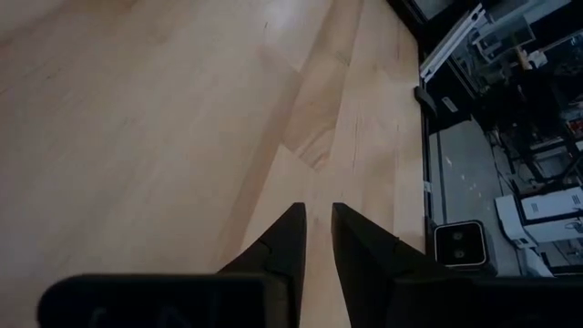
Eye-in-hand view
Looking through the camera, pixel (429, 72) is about 49 cm away.
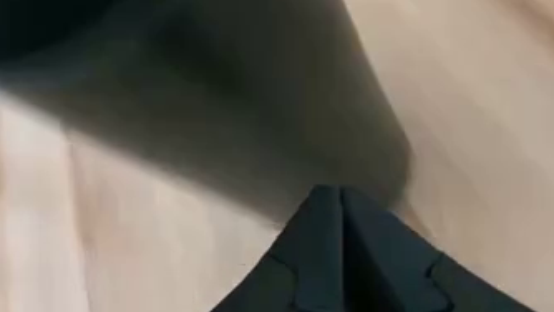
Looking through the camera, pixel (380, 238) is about 8 cm away.
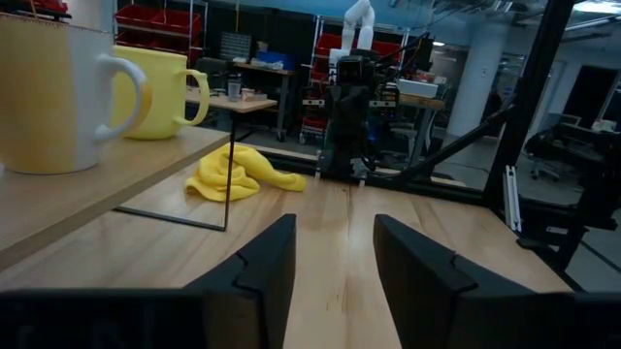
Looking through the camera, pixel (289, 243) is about 8 cm away.
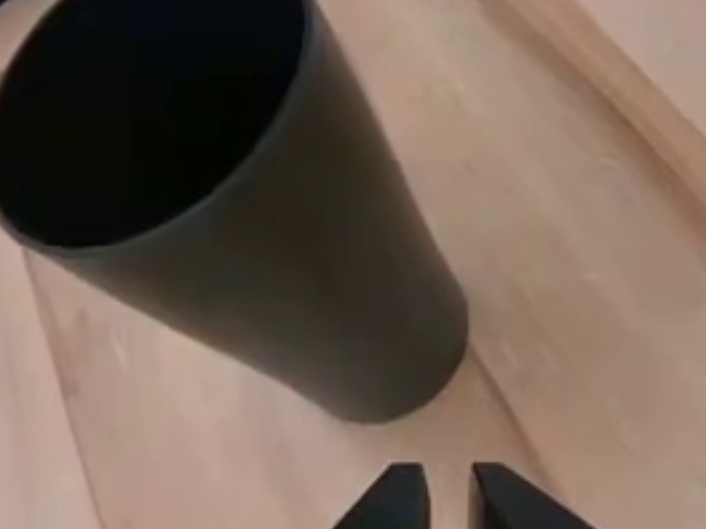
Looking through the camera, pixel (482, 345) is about 26 cm away.
